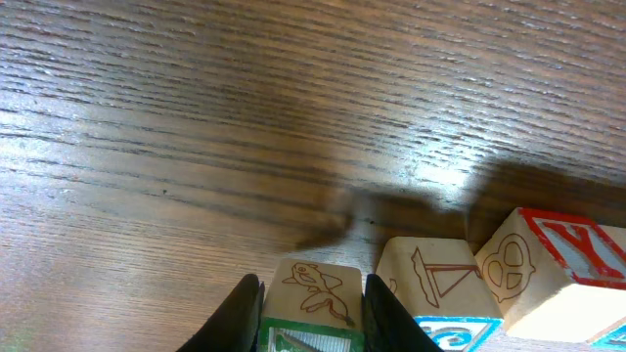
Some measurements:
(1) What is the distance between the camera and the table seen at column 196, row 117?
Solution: 84 mm
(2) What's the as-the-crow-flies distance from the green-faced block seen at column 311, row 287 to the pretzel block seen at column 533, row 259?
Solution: 67 mm
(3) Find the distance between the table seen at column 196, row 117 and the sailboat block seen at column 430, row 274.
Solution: 86 mm
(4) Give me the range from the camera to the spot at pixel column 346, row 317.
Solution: 85 mm
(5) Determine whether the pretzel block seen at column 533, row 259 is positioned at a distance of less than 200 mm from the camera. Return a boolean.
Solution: true
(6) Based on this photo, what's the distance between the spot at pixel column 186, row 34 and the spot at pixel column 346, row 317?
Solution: 81 mm
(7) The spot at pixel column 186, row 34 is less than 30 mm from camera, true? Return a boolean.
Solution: false
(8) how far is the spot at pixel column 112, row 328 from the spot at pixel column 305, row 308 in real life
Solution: 126 mm
